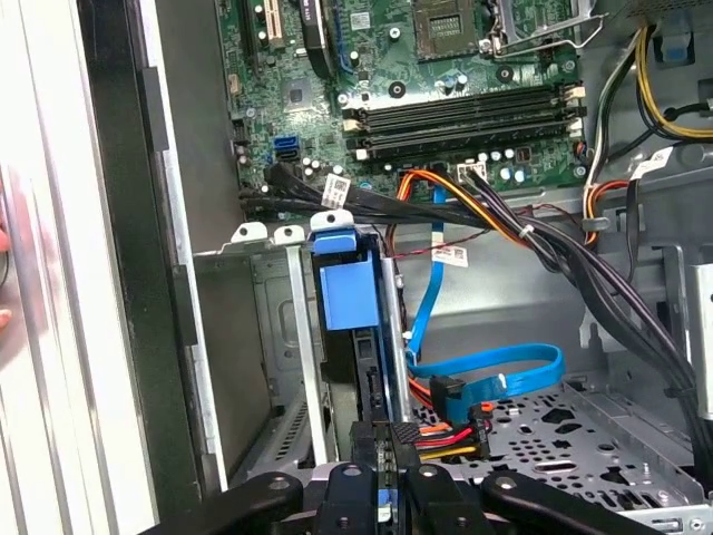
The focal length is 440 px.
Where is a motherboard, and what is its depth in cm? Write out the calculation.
Pixel: (364, 91)
Edge pixels: (228, 96), (583, 96)
Size in pixels = 583 - 228 = 355 px
Physical size ≈ 24.3 cm
Depth = focal length · physical size / size in pixels = 440 · 24.3 / 355 = 30.1 cm
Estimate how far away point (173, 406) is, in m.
0.17
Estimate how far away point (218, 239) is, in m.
0.25
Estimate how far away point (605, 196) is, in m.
0.28
